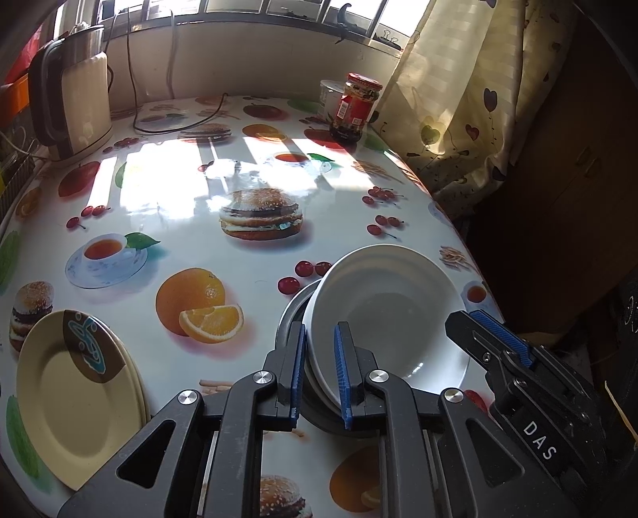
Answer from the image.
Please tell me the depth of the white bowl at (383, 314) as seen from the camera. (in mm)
approx. 160 mm
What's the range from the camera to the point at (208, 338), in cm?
approx. 17.7 cm
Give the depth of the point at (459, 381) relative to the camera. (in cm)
approx. 12.3 cm
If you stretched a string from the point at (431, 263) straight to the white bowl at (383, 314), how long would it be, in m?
approx. 0.048 m
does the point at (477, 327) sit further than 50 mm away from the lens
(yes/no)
yes
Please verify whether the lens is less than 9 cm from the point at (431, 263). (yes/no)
no
